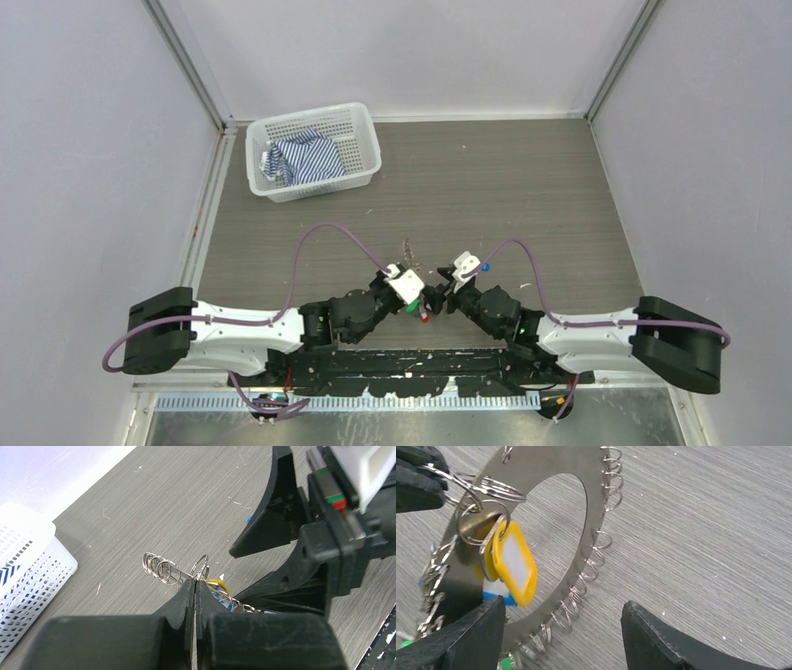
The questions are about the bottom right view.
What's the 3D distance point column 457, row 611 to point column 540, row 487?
215 millimetres
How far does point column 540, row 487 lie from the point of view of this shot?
311 millimetres
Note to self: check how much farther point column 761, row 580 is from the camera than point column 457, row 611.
142 millimetres
